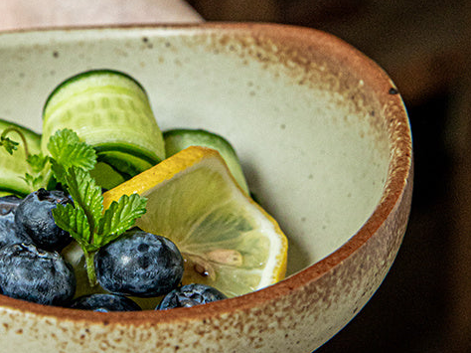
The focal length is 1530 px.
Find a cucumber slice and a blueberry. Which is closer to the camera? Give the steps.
Cucumber slice: pixel (105, 113), depth ≈ 36.5 cm
Blueberry: pixel (32, 274), depth ≈ 33.1 cm
Compare the depths: 33.1 < 36.5
Closer to the camera: blueberry
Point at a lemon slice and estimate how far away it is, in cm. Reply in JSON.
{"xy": [210, 222], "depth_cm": 36.8}
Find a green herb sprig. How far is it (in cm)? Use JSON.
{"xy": [80, 190], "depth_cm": 34.7}
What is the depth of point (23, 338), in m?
0.30
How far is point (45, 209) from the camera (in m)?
0.34
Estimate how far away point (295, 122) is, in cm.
39.4
